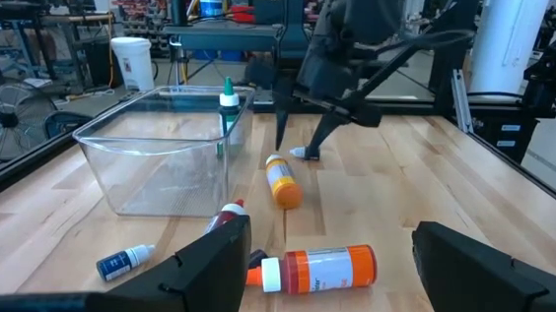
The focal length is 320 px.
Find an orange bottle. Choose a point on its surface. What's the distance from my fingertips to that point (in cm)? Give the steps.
Where the fingertips would meet: at (336, 232), depth ≈ 11.0 cm
Orange bottle: at (317, 270), depth ≈ 27.5 cm
Ahead = object depth − fingertip depth = 27.5 − 11.0 = 16.5 cm
Right of the fingertips ≈ 0.0 cm
Down from the fingertips ≈ 6.2 cm
Total distance = √(ahead² + right² + down²) = √(16.5² + 0.0² + 6.2²) = 17.6 cm
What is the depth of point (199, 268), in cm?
6.7
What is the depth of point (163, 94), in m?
0.512
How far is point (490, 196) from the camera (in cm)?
44.2
